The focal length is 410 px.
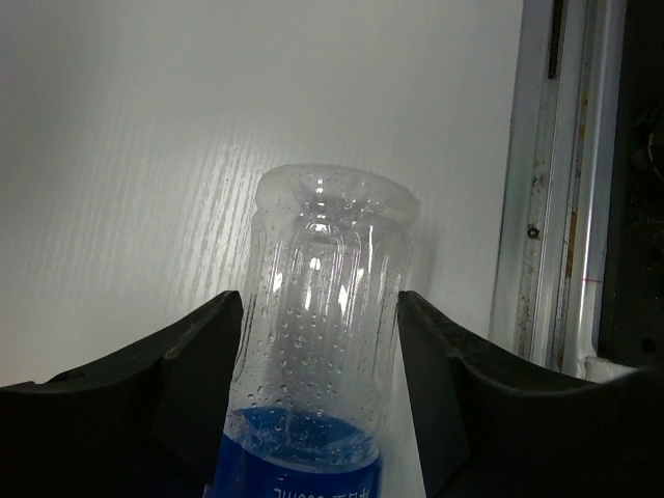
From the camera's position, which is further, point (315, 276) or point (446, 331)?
point (315, 276)

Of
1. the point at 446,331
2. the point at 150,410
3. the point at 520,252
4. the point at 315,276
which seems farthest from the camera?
the point at 520,252

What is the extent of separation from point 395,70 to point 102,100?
0.152 metres

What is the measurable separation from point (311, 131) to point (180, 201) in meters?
0.074

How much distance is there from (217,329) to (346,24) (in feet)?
0.567

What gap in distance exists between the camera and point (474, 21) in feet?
0.676

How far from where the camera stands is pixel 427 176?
0.195 m

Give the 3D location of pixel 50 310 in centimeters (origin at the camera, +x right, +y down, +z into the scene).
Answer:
(-13.7, 2.7, 19.4)

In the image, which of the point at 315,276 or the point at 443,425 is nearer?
the point at 443,425

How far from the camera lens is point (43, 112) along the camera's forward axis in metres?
0.209

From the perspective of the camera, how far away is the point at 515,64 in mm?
202

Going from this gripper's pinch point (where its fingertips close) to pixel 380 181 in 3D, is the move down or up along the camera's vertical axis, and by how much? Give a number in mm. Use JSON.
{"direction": "up", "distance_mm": 49}

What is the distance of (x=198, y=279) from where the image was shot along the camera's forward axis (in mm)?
193

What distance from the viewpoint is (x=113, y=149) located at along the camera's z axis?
8.06 inches

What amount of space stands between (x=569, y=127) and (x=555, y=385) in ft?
0.574

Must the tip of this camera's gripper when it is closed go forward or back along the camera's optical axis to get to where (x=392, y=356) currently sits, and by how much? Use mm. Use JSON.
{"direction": "forward", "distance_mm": 31}

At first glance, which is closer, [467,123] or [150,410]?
[150,410]

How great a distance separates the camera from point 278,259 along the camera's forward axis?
170 millimetres

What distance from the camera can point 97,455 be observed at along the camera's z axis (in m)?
0.062

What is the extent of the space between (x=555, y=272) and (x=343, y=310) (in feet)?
0.330

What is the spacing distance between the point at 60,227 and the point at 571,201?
24.8 cm

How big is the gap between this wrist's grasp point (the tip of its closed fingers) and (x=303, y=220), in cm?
3.9

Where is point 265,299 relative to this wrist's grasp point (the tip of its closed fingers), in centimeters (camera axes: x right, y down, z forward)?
(-2.3, 0.2, 1.9)

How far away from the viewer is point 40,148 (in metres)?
0.206

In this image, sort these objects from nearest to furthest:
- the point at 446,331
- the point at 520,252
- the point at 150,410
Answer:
the point at 150,410, the point at 446,331, the point at 520,252

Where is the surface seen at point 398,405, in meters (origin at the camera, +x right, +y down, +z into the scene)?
(0.029, 0.067, 0.181)

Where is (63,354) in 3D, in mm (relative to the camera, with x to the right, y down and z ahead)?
(-129, 47, 191)
